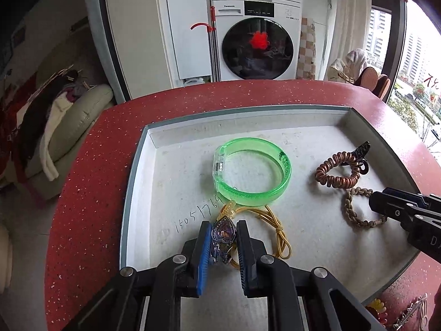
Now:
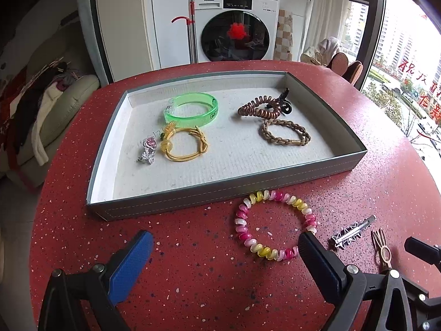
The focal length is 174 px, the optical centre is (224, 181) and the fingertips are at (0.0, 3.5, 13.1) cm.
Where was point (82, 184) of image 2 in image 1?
[100, 272]
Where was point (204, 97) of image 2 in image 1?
[265, 146]
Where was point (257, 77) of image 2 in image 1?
[318, 114]
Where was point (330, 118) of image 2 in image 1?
[403, 181]
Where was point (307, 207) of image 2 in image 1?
[383, 305]
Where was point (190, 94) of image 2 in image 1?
[245, 141]
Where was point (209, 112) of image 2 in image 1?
[282, 184]
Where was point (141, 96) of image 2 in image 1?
[171, 133]
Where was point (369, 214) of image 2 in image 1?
[420, 289]
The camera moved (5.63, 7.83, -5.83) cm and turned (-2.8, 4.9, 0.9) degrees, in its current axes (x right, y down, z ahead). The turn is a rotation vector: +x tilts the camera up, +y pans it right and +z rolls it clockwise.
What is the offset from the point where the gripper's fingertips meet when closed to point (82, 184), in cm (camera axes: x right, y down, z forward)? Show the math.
Same point in image 1: (100, 272)
Lens distortion: too large to triangulate
Depth by eye ~ 16.6 cm
Right of the camera ~ -18.0 cm
Down from the camera ~ 0.4 cm
From the fingertips = (right, down, depth) - fingertips = (-18.0, 0.4, 16.6) - (0.0, 3.5, 13.1) = (-18.0, -3.1, 3.5) cm
Would the fingertips close on that exact spot? no
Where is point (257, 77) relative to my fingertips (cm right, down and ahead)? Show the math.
Same point in image 1: (318, 114)
Lens distortion: too large to triangulate
Depth by eye ~ 26.3 cm
Right of the camera ~ 5.8 cm
Down from the camera ~ -18.2 cm
From the fingertips = (right, down, depth) - fingertips = (5.8, -18.2, 26.3) - (0.0, 3.5, 13.1) = (5.8, -21.7, 13.2) cm
Would the fingertips close on that exact spot? no
